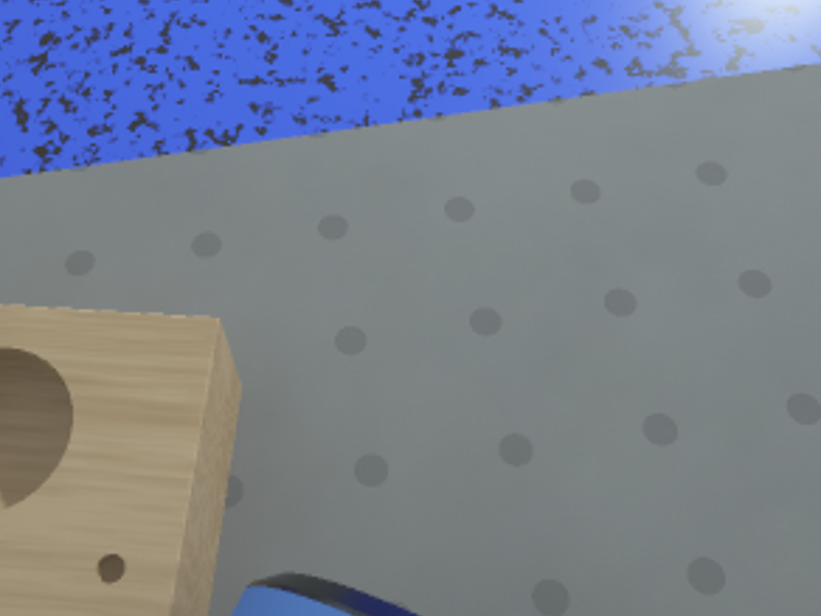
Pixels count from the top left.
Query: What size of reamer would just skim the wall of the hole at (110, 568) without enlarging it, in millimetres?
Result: 6 millimeters
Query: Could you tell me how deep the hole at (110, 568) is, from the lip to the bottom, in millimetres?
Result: 3 millimeters
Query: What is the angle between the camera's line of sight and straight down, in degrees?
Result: 28°
